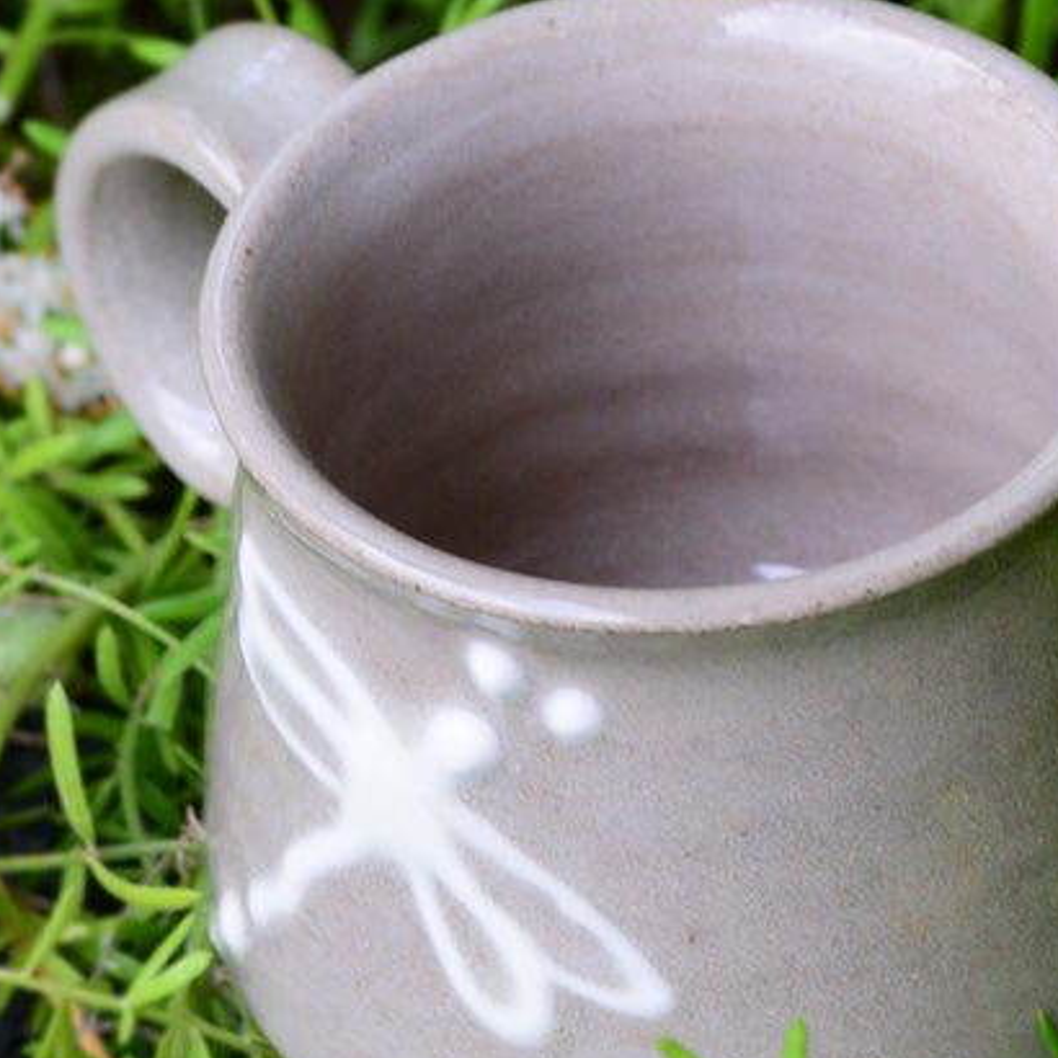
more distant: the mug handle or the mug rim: mug handle
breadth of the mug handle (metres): 0.016
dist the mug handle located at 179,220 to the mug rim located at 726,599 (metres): 0.103
